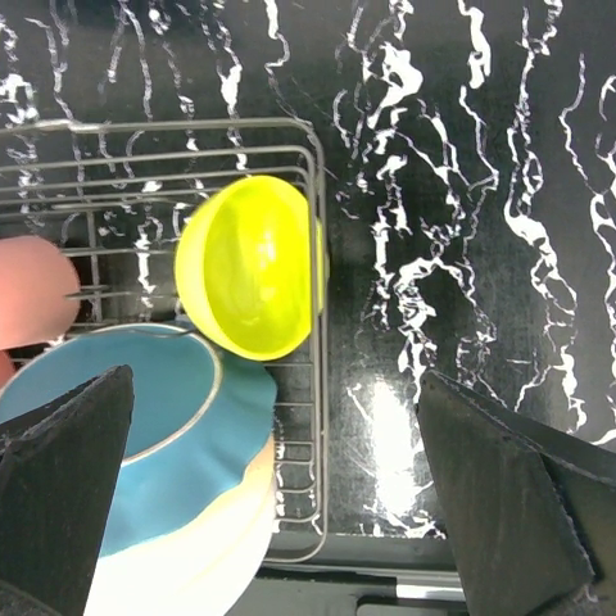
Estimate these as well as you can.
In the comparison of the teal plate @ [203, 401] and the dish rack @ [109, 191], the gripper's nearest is the teal plate.
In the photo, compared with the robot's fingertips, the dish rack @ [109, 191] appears higher.
